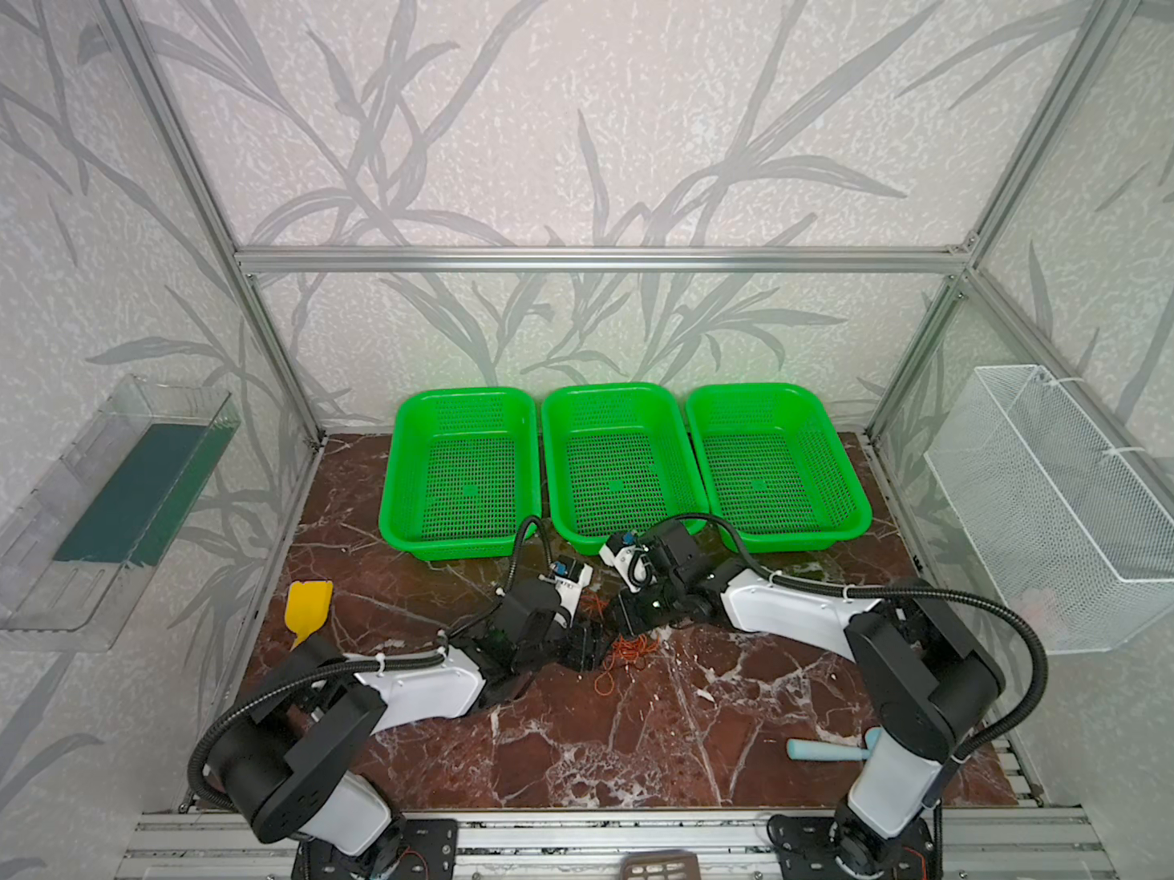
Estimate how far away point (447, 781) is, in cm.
81.0
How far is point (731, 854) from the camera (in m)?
0.77
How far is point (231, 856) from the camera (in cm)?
76.1
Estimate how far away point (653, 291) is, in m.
1.04
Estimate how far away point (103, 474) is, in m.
0.72
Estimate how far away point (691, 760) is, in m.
0.83
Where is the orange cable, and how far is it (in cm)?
(652, 663), 92.0 cm
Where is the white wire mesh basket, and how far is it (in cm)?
(1097, 571), 62.1 cm
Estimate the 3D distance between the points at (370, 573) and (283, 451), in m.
0.35
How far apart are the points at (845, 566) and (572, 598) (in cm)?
53.5
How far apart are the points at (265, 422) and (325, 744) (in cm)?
83.3
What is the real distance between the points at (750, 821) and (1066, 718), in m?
0.46
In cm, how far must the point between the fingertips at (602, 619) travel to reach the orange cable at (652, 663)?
10.4
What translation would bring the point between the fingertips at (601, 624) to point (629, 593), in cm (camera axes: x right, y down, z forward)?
3.7, -5.7, -5.5
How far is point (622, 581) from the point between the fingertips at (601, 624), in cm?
8.9
